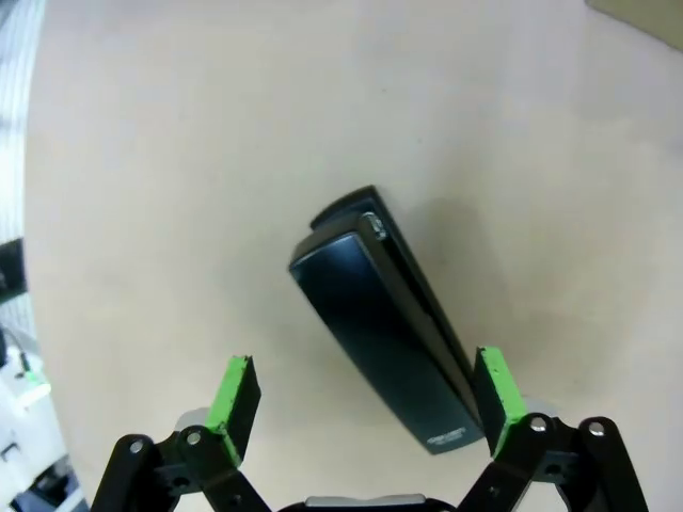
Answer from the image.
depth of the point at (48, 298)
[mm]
242

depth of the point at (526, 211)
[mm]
152

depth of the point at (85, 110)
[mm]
189

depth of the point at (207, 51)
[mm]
163

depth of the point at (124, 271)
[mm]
211

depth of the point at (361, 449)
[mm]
206

